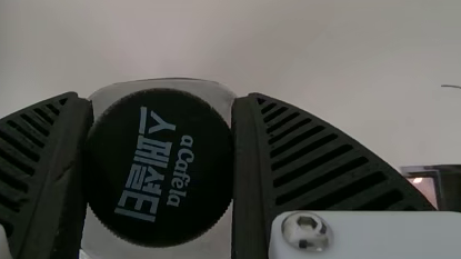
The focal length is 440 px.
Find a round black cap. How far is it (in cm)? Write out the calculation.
Location: (159, 153)
Edges: (158, 89), (158, 246)
Apparent size = 246 - 89 = 157 px
Real size ≈ 3.8 cm
Distance = focal length · real size / apparent size = 440 · 3.8 / 157 = 10.6 cm
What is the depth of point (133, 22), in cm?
31.0
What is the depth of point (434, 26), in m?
0.322
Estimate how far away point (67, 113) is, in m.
0.113
